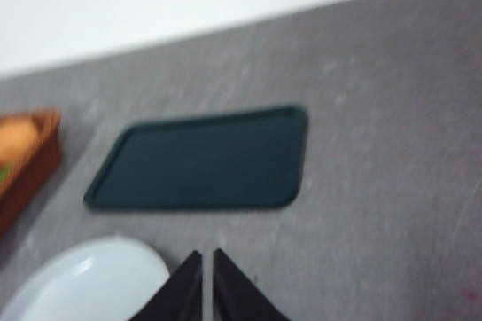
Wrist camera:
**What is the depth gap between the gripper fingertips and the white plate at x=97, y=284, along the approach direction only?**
Still 23 centimetres.

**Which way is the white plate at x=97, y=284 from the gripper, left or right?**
It's left for the white plate at x=97, y=284.

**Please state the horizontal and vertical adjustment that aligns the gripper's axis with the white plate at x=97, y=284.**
It's 11 centimetres to the left and 18 centimetres down.

